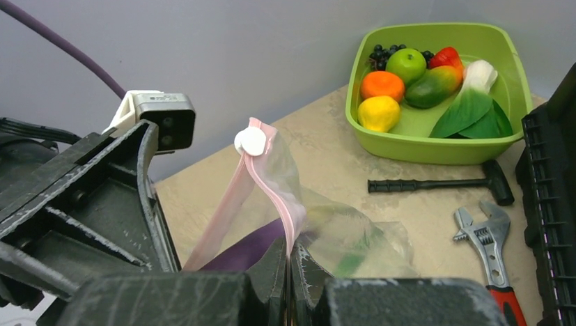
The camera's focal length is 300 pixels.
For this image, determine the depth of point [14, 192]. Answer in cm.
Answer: It's roughly 13.9 cm from the lens.
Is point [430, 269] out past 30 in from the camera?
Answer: no
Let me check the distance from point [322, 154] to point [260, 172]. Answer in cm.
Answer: Straight line: 41.5 cm.
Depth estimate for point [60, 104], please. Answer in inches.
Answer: Roughly 18.4 in from the viewpoint.
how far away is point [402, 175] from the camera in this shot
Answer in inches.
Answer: 19.7 in, roughly.
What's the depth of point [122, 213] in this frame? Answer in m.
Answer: Approximately 0.153 m.
